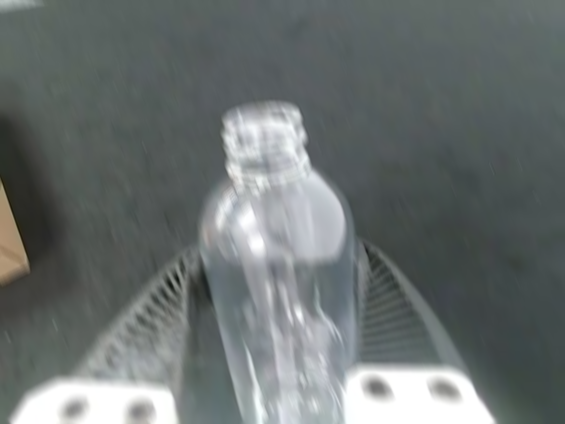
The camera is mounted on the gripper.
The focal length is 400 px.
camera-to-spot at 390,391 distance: 8 cm.
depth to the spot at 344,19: 33 cm.
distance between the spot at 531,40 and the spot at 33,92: 39 cm.
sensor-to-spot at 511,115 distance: 28 cm.
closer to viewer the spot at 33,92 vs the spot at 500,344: The spot at 500,344.
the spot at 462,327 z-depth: 22 cm.
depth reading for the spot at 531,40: 31 cm.
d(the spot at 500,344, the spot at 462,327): 2 cm.
